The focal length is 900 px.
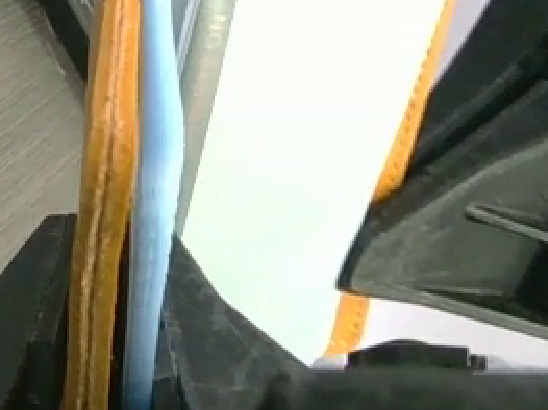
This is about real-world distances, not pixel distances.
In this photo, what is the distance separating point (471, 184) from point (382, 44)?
0.191ft

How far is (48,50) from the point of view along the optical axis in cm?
41.2

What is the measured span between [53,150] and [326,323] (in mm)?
246

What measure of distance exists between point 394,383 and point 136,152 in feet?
0.23

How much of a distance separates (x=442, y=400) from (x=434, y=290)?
0.599 feet

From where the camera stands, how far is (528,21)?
0.780ft

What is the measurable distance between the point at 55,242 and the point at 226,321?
0.123ft

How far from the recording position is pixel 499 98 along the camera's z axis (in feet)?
0.74

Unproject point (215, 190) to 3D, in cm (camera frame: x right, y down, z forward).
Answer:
(-1.1, -0.3, 15.8)

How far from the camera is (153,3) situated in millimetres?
110

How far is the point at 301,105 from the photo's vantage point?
0.16m

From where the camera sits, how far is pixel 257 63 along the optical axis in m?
0.15

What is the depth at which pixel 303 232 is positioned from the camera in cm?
17.7

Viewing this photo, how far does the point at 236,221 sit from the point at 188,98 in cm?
3.1

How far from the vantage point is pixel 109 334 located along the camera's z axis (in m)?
0.10

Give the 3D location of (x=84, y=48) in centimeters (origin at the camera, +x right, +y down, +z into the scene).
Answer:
(-9.2, -7.5, 42.2)

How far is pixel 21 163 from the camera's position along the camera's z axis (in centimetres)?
38.4

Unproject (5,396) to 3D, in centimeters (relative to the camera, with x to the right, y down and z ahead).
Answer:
(-2.2, 1.6, 7.3)
